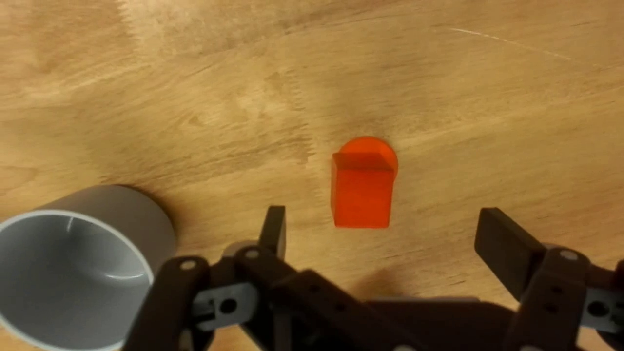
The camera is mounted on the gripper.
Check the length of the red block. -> 0.042 m
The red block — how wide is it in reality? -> 0.030 m
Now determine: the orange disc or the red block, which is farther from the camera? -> the orange disc
